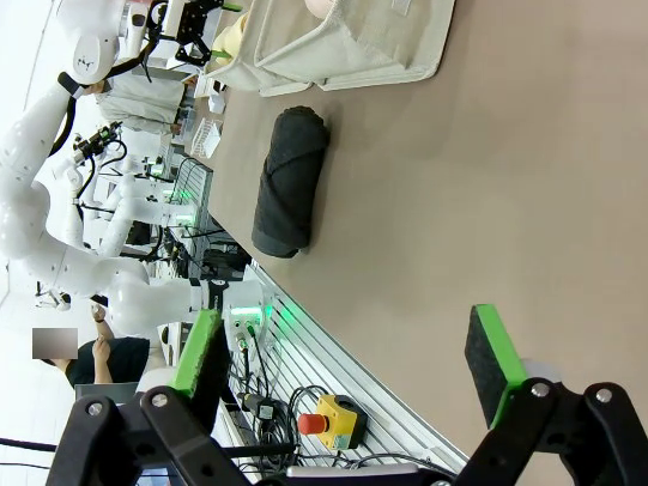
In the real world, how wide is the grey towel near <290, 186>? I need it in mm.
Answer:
79
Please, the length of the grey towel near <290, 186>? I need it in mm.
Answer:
210
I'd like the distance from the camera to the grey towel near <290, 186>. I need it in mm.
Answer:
580
